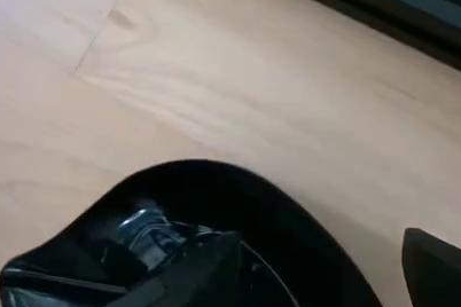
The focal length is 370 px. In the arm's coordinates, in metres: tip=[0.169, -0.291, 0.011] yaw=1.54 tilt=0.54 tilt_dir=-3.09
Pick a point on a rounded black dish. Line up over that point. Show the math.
Rounded black dish: pixel (283, 227)
Going straight down, the gripper lands at: (318, 244)
Offset right in the image ≈ -0.011 m
Offset up in the image ≈ 0.006 m
Image right, in the arm's axes = (cos(yaw), sin(yaw)) = (cos(1.54), sin(1.54)) = (0.031, 1.000)
Image up, in the arm's axes = (-sin(yaw), cos(yaw)) = (-1.000, 0.031)
Move = offset right × image right + offset up × image up = -0.011 × (0.031, 1.000) + 0.006 × (-1.000, 0.031) = (-0.006, -0.011) m
Goal = tip + move = (0.169, -0.291) + (-0.006, -0.011) = (0.163, -0.302) m
Length of the move = √((-0.006)² + (-0.011)²) = 0.013 m
Lined up to begin with (within 0.02 m)? 0.013 < 0.02, so yes
